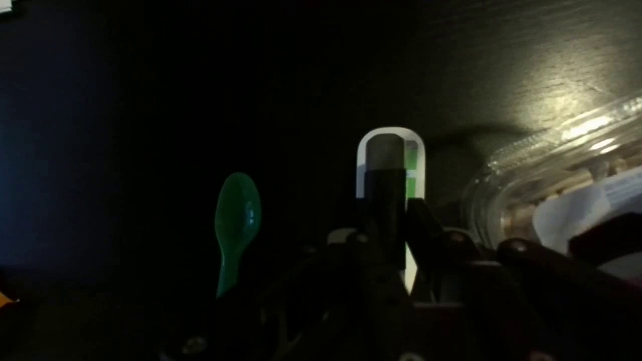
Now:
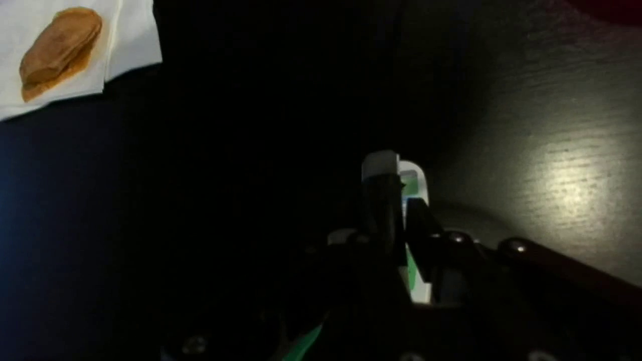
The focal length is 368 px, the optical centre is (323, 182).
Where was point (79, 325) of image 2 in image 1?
[12, 235]
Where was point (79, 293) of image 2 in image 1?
[10, 207]
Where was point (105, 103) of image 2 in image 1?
[15, 24]
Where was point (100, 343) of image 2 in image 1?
[31, 249]
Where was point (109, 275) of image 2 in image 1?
[34, 189]
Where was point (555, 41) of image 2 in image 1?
out of view
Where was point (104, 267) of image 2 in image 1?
[29, 182]
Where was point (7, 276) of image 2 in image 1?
out of view
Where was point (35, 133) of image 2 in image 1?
out of view
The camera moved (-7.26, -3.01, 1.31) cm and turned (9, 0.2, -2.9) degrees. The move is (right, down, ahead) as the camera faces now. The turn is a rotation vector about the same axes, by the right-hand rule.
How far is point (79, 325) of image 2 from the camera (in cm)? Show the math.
Match in image 1: (12, 235)
Lens distortion: small
Corrected for the turn = (12, 235) rotated by (-9, -0.2, 2.9) degrees = (-4, 279)
Disparity in x = -4 - 79 = -83 px
Pixels from centre = -4 - 323 = -327 px
Depth = (focal length · move right - pixels from centre · move ahead) / disparity = (368 · (-7.26) - (-327) · 1.31) / (-83) = (-2671.68 - (-428.37)) / (-83) = -2243.31 / (-83) = 27.0 cm
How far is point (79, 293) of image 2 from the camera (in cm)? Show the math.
Match in image 1: (10, 207)
Lens distortion: small
Corrected for the turn = (10, 207) rotated by (-9, -0.2, 2.9) degrees = (-1, 250)
Disparity in x = -1 - 79 = -80 px
Pixels from centre = -1 - 323 = -324 px
Depth = (focal length · move right - pixels from centre · move ahead) / disparity = (368 · (-7.26) - (-324) · 1.31) / (-80) = (-2671.68 - (-424.44)) / (-80) = -2247.24 / (-80) = 28.1 cm
